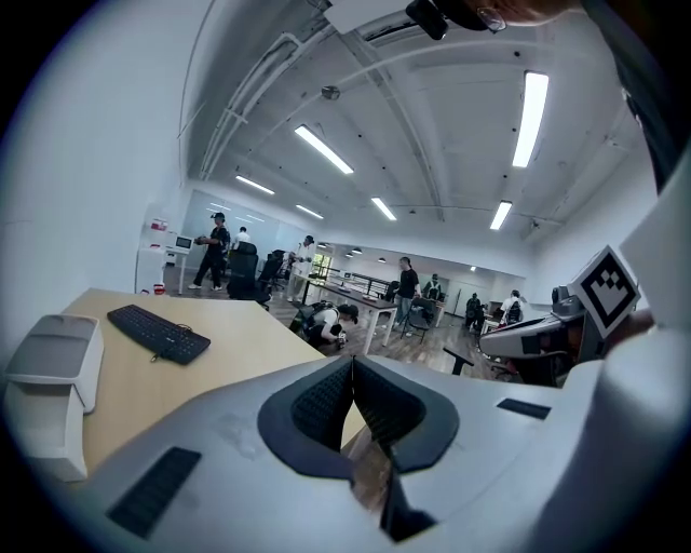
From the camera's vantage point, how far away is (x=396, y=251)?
4996 mm

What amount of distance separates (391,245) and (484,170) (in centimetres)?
331.4

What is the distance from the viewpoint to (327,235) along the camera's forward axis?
20.485 ft

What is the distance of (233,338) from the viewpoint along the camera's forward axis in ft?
1.730

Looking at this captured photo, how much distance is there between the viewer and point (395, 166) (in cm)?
307.2

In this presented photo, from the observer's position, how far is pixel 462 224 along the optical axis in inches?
158.47

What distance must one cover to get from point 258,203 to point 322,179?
7.151 ft

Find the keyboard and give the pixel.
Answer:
(160, 332)

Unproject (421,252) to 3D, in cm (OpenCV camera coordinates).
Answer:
(215.0, -70.6, 459.8)

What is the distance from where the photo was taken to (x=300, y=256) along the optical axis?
370.5 centimetres

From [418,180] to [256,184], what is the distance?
414.8 centimetres

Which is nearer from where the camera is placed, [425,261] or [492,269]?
[492,269]

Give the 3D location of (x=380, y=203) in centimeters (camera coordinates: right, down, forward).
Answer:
(70.5, -162.9, 346.5)

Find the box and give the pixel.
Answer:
(52, 373)

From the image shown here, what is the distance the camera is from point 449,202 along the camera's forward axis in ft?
11.476

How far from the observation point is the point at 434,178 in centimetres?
283.2

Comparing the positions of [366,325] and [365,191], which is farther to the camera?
[365,191]

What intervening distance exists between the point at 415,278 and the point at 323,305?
91.69 inches

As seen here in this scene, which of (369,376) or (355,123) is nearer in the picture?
(369,376)
